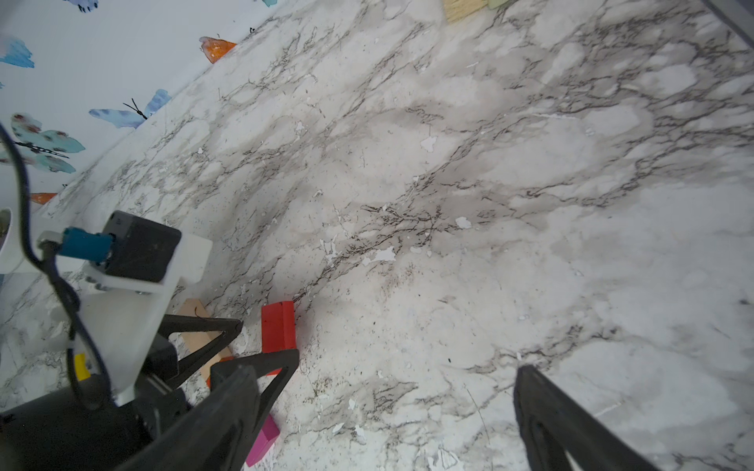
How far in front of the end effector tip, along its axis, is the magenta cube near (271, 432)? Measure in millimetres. 74 millimetres
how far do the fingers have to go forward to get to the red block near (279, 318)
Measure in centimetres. 12.9 centimetres
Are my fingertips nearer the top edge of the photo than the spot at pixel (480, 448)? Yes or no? yes
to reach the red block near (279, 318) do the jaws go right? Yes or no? no
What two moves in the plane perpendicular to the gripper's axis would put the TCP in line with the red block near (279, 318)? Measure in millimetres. left by 97 millimetres, down by 92 millimetres
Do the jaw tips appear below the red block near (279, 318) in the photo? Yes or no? yes
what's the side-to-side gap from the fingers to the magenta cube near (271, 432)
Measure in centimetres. left by 9.8 centimetres
